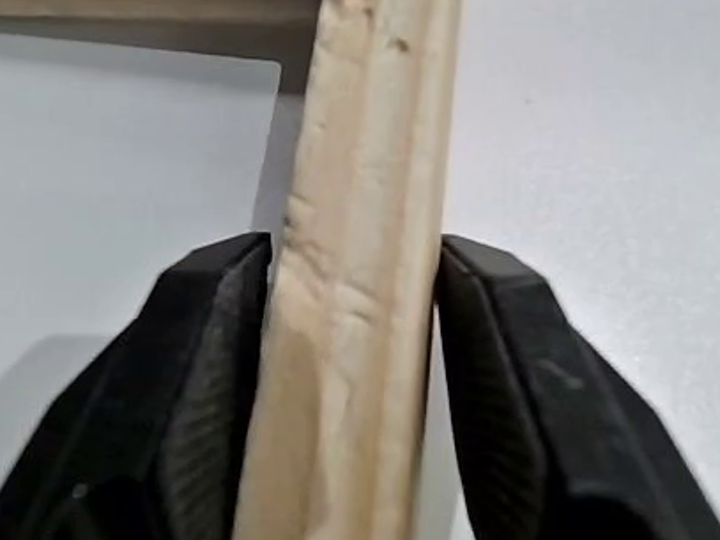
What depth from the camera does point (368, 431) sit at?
68 millimetres

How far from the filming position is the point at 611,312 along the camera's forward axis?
0.10 metres

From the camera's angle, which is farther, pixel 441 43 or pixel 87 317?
pixel 87 317

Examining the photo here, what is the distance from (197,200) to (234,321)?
0.162 ft

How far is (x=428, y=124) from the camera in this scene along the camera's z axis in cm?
8.0

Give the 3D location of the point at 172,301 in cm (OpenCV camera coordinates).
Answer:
(-2.4, 0.4, 6.9)

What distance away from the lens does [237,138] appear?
115 millimetres

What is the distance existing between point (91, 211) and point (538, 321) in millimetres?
94

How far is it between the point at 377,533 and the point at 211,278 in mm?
37

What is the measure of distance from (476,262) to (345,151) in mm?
25

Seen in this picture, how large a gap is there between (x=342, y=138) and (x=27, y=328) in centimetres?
7.7

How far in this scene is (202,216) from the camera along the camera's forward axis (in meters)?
0.11

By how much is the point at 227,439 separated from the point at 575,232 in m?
0.08

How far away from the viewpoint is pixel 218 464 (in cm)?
6.5

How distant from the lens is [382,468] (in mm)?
68

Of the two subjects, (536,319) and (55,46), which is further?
(55,46)

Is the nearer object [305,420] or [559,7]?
[305,420]

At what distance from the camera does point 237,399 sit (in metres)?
0.07

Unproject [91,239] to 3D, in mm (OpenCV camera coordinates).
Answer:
(-56, -6, 111)

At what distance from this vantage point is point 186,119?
0.383ft

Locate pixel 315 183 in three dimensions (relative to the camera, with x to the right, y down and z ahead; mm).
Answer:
(-7, -13, 78)
